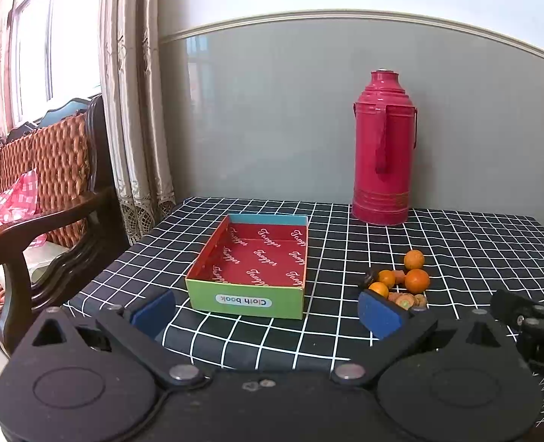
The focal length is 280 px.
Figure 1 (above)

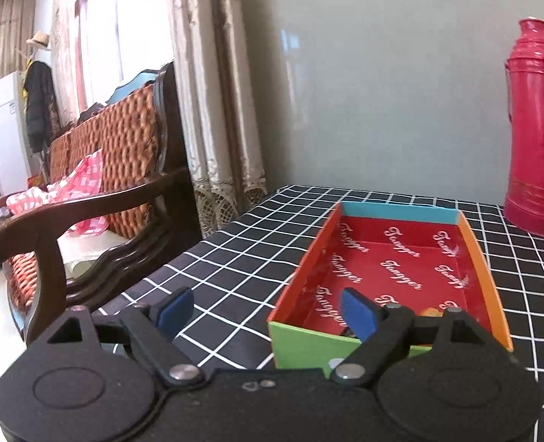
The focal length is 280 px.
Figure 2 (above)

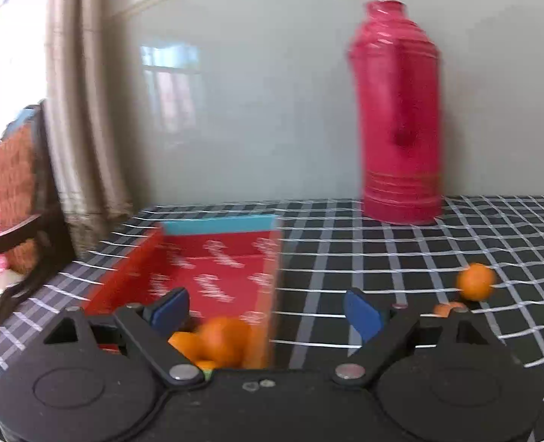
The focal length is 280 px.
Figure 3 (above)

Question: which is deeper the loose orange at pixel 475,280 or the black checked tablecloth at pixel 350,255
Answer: The black checked tablecloth.

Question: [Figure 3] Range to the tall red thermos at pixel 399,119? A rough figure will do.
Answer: 0.33m.

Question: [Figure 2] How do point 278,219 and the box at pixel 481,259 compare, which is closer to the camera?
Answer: The box at pixel 481,259.

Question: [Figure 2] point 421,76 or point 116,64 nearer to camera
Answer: Point 421,76.

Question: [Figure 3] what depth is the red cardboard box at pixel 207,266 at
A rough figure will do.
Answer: 0.36m.

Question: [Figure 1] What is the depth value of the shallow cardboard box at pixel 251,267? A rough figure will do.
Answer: 0.50m.

